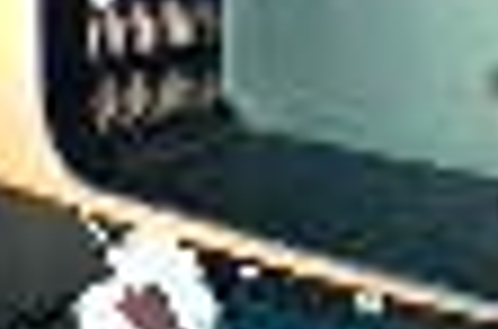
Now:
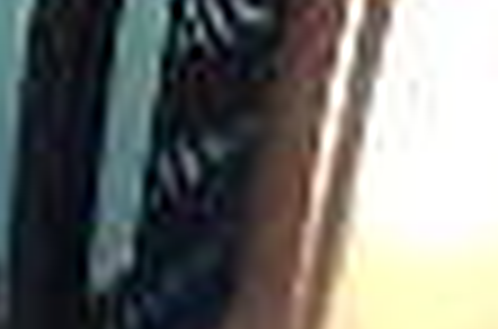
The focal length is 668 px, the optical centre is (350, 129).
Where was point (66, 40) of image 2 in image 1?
out of view
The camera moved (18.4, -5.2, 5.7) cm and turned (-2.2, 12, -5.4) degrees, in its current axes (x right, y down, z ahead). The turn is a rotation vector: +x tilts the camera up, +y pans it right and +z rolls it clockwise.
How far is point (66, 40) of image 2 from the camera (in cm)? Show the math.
Match in image 1: out of view, so can't triangulate
Depth by eye: about 12.3 cm
